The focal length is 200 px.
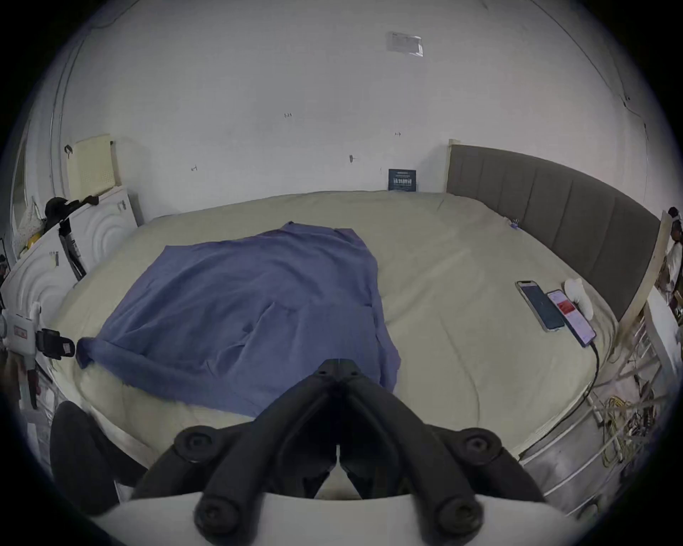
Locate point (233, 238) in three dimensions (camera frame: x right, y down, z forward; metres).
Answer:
(-0.326, -0.105, 0.548)

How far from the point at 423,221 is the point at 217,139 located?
1.183m

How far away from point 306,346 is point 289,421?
0.653ft

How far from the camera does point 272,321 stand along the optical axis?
0.283m

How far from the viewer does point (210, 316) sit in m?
0.286

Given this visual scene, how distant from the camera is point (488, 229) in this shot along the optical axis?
526mm

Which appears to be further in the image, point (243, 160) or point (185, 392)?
point (243, 160)

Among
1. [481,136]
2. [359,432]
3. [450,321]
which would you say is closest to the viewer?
[359,432]

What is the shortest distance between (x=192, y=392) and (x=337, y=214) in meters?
0.632

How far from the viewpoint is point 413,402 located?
0.191 meters

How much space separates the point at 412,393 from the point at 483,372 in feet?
0.349

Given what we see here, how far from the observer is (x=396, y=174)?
1.078 m

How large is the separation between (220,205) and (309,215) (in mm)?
804

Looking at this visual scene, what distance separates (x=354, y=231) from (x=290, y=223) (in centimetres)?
17.5

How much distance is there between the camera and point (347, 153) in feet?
3.271

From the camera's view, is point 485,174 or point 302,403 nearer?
point 302,403

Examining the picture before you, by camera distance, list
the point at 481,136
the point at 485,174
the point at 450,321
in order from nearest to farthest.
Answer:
1. the point at 450,321
2. the point at 485,174
3. the point at 481,136

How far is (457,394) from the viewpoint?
18.9 centimetres

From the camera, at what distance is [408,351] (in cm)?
24.8

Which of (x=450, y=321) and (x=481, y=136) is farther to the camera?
(x=481, y=136)

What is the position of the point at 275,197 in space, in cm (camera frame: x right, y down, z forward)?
(-35.5, -41.1, 100.6)

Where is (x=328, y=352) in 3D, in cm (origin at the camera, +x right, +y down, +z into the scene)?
(-1.7, 10.0, 24.3)

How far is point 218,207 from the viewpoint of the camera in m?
0.986
